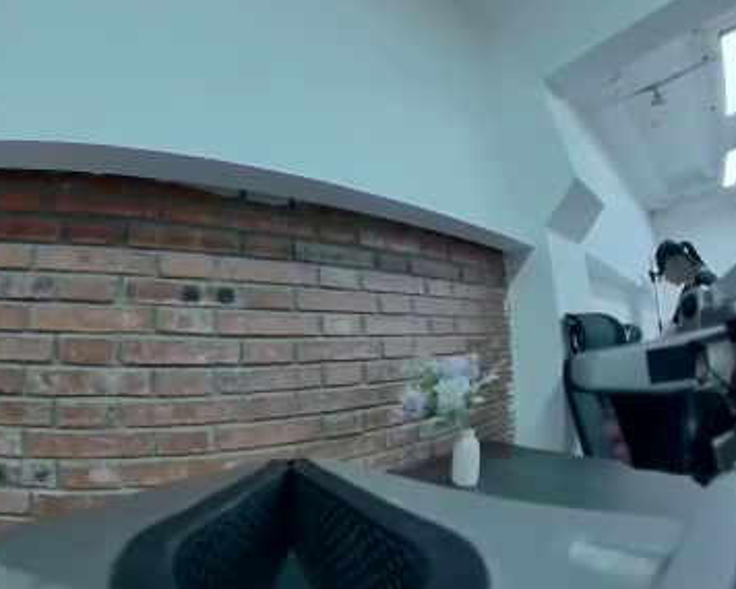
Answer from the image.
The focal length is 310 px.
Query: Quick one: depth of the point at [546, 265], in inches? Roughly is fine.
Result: It's about 43 inches away.
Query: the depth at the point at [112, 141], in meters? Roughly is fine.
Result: It's roughly 0.36 meters from the lens.
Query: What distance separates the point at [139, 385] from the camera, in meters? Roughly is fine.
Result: The depth is 0.44 meters.
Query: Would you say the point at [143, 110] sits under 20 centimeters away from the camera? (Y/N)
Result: N
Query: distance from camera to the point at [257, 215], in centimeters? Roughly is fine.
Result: I'd say 64 centimeters.
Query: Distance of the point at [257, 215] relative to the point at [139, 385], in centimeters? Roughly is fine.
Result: Roughly 43 centimeters.
